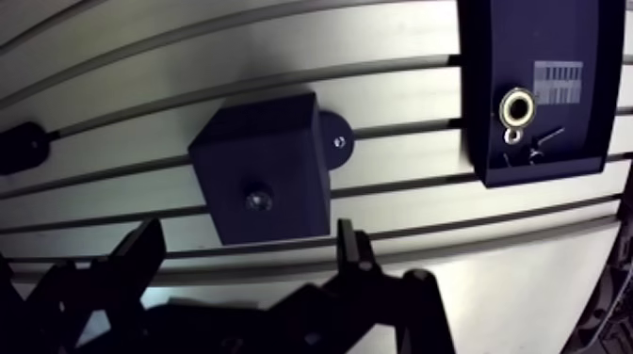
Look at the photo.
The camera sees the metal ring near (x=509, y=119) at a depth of 24 cm.
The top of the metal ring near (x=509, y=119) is 2 cm above the table.
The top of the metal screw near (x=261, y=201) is 8 cm above the table.
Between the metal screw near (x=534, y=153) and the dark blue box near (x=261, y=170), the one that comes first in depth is the dark blue box.
